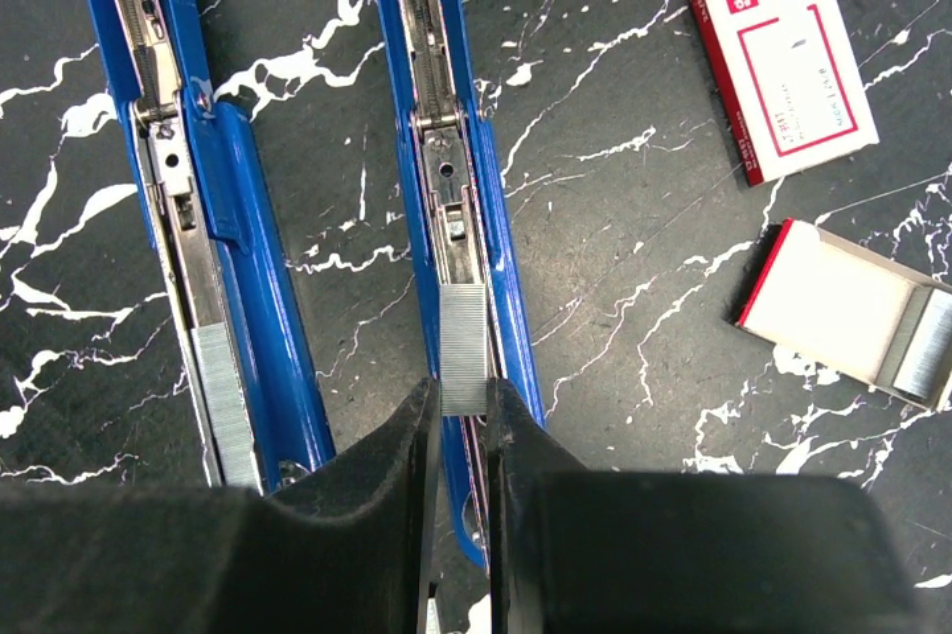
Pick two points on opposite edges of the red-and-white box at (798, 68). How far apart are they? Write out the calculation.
Actual size: about 4.2 cm
Edges: (721, 93), (852, 51)
Size in pixels = sqrt((852 - 721)^2 + (93 - 51)^2) = 138 px
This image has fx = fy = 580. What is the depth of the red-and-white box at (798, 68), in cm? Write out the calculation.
Distance = focal length * actual size / size in pixels = 580 * 4.2 / 138 = 17.7 cm
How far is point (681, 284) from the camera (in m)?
0.20
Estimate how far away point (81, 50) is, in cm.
19.2
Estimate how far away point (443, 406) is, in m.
0.15
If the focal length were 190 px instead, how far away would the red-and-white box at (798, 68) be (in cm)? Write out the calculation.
Distance = focal length * actual size / size in pixels = 190 * 4.2 / 138 = 5.8 cm
